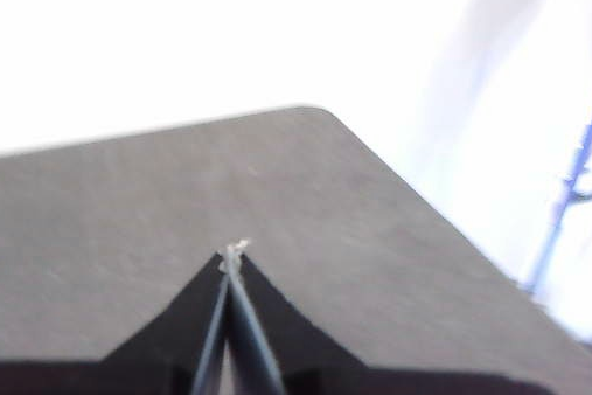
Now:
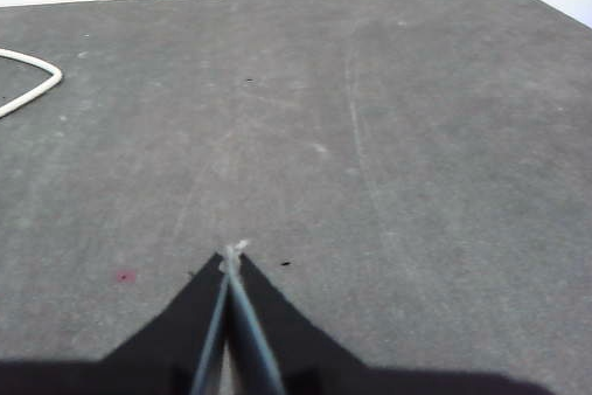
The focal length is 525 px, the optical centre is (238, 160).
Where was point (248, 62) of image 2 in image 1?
[131, 235]
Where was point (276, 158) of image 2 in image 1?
hidden
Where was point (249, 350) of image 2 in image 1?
on the gripper
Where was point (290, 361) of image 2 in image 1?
on the gripper
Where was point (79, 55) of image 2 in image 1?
out of view
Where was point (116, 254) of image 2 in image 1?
out of view
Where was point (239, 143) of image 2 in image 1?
hidden
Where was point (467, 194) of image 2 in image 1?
hidden
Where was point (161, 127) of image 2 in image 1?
[67, 331]
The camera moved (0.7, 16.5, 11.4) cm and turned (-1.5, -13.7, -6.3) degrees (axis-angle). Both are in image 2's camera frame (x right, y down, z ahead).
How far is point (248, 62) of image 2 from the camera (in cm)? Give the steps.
Match in image 1: (131, 235)
Lens distortion: small
With the camera's turn undone = (131, 235) rotated by (1.5, 13.7, 6.3) degrees = (251, 214)
Shift in y = 214 - 62 = 152 px
Pixels from centre = 214 - 160 = 54 px
Depth = (focal length × move down - pixels from centre × move ahead) / shift = (525 × 16.5 - 54 × 11.4) / 152 = (8662.5 - 615.6) / 152 = 8046.9 / 152 = 52.9 cm
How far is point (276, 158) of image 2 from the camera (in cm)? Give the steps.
Match in image 1: hidden, so can't triangulate
Estimated depth ≈ 38.1 cm
